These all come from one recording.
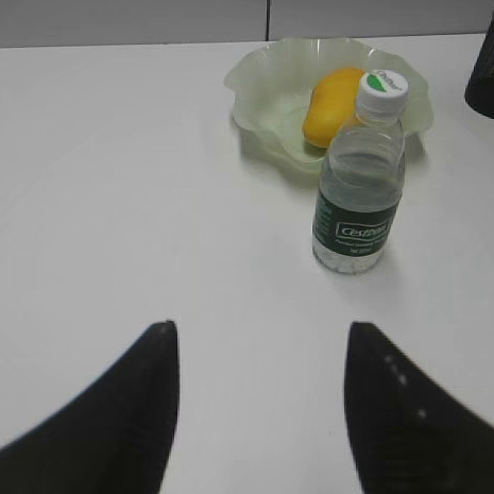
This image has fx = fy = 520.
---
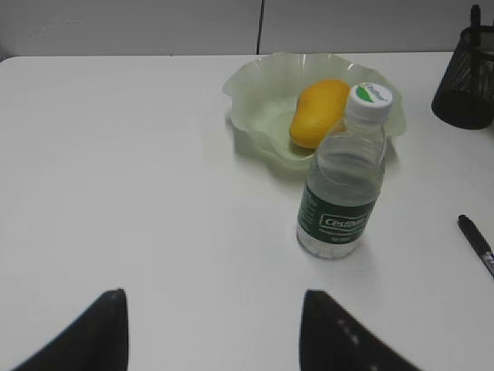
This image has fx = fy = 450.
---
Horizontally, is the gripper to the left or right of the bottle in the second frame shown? left
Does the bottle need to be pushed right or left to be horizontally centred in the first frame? left
